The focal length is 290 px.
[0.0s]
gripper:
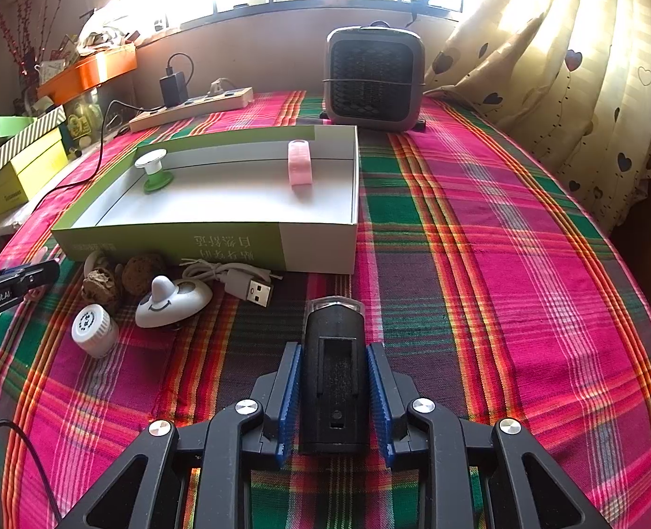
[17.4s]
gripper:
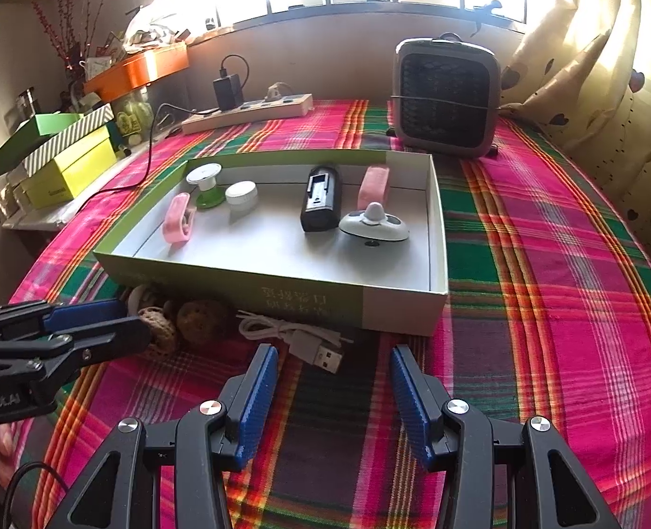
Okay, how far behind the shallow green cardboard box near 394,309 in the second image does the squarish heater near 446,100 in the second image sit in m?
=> 0.117 m
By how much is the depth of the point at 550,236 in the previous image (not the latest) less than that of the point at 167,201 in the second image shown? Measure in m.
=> 0.061 m
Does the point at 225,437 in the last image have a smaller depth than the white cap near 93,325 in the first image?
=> yes
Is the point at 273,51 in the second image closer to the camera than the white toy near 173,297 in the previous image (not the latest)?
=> no
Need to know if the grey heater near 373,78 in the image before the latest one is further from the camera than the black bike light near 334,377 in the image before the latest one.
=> yes
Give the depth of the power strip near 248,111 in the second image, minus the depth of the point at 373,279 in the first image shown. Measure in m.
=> 0.287 m
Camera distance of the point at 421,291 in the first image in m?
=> 0.154 m
